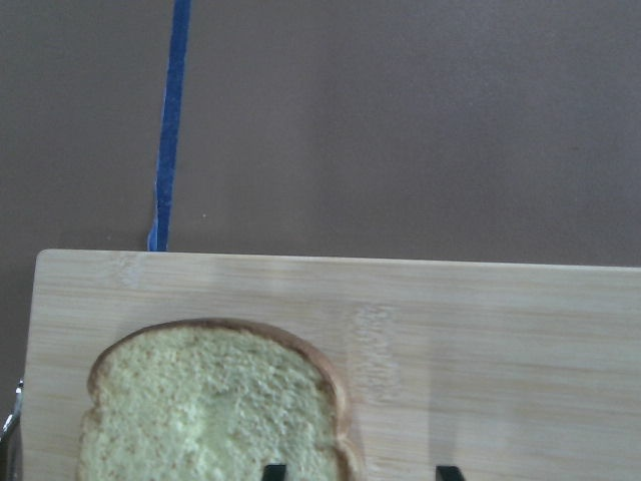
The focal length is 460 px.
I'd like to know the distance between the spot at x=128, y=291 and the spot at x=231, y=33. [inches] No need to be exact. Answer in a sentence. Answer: In the real scene, the spot at x=128, y=291 and the spot at x=231, y=33 are separated by 5 in, point to point.
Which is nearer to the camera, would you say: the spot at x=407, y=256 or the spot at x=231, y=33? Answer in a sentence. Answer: Between the spot at x=231, y=33 and the spot at x=407, y=256, the nearer to the camera turns out to be the spot at x=407, y=256.
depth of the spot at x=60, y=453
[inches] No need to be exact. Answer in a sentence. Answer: In this image, the depth of the spot at x=60, y=453 is roughly 8 in.
